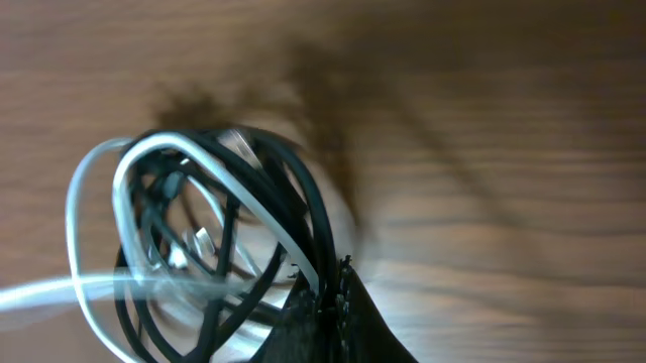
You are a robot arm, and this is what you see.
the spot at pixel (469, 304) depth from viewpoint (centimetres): 16.9
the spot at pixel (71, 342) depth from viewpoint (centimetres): 19.2
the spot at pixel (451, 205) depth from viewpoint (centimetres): 16.5
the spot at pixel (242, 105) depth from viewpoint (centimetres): 16.8
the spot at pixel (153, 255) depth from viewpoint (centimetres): 17.7
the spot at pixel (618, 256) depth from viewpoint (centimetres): 16.0
